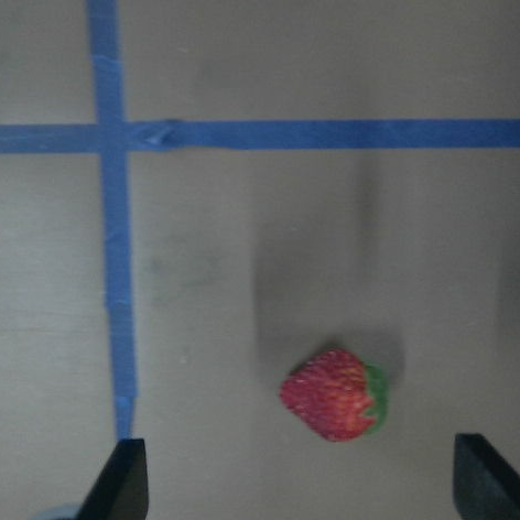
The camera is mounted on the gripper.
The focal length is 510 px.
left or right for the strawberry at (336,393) right
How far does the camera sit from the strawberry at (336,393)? 17.7 cm
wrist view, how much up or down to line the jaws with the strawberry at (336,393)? 1.2 cm up
